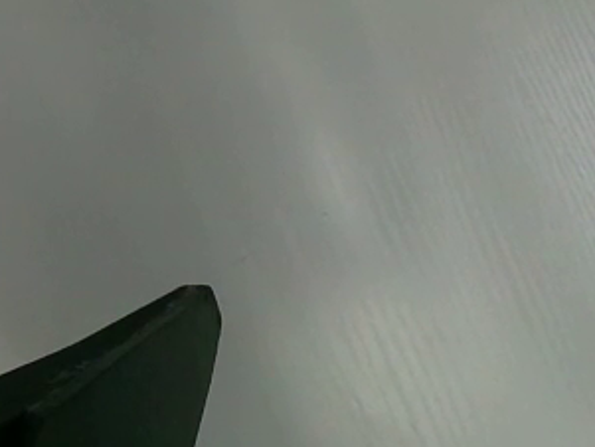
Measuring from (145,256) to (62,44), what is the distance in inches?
3.30

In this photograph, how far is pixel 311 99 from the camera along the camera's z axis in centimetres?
30.4

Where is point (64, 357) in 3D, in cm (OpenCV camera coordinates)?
(-3.2, 1.8, 11.3)

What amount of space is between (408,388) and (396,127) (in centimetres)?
10.6

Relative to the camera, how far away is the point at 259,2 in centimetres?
30.1

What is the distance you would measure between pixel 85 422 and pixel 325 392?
0.714 ft

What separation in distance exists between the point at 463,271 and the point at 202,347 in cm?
18.5

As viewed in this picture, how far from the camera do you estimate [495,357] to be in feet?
1.030

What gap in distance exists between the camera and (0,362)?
0.308m

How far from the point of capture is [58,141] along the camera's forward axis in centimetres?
30.3

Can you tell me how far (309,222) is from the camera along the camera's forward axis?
0.308 metres

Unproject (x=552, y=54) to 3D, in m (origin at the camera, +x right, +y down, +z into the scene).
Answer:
(0.105, -0.070, 0.305)

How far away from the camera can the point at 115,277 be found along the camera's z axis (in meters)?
0.307

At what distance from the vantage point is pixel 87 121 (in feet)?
0.993

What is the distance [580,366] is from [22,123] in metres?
0.240

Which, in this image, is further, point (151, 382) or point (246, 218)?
point (246, 218)

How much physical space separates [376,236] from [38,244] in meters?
0.126

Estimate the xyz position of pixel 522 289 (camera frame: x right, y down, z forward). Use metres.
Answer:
(0.094, 0.028, 0.312)

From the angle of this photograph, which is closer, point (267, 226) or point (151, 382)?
point (151, 382)

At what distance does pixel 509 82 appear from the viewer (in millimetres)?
306

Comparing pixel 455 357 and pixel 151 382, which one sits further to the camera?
pixel 455 357
